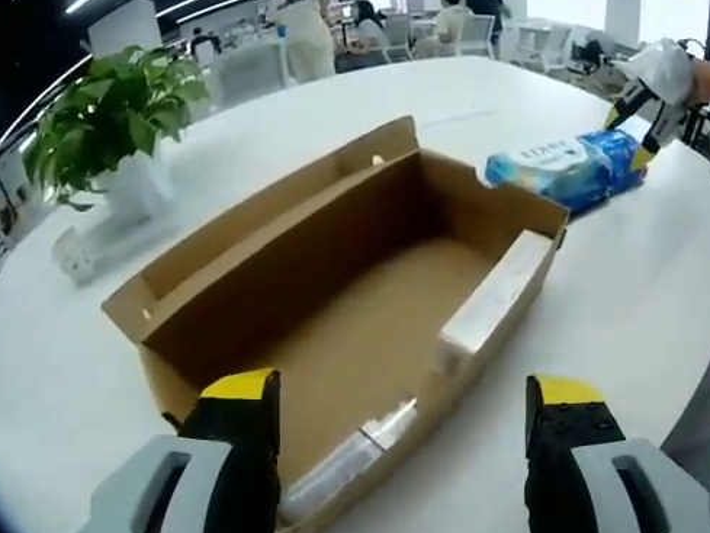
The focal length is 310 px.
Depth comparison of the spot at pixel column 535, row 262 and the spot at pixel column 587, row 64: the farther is the spot at pixel column 587, row 64.
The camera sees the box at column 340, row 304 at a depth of 0.276 metres.
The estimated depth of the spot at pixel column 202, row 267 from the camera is 0.328 metres.
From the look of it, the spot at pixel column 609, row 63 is 2.419 metres from the camera.
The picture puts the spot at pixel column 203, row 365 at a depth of 0.218 metres.
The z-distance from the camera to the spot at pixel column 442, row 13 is 2.295 metres.
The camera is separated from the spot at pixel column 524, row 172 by 0.283 metres.
